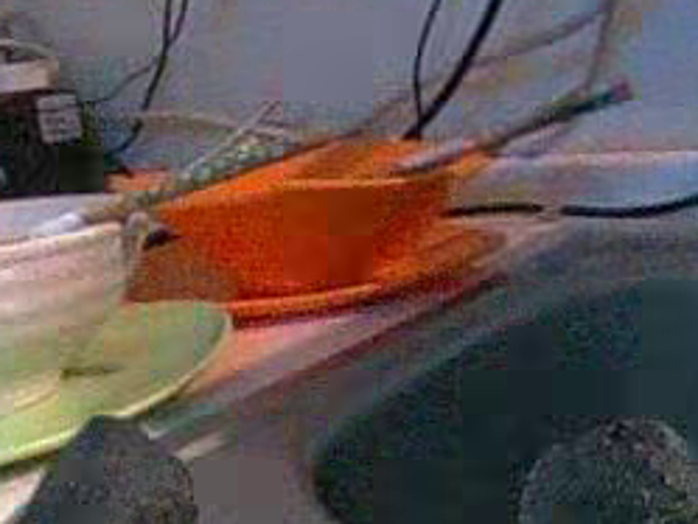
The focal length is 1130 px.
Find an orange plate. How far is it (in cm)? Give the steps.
Position in the image: (447, 247)
Edge pixels: (248, 321), (494, 233)
Size in pixels = sqrt((494 - 248)^2 + (321 - 233)^2) = 261 px
Physical size: about 13.4 cm
Distance from the camera = focal length * physical size / size in pixels = 1130 * 13.4 / 261 = 58.0 cm
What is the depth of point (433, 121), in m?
0.709
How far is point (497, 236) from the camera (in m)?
0.582
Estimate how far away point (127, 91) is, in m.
0.882
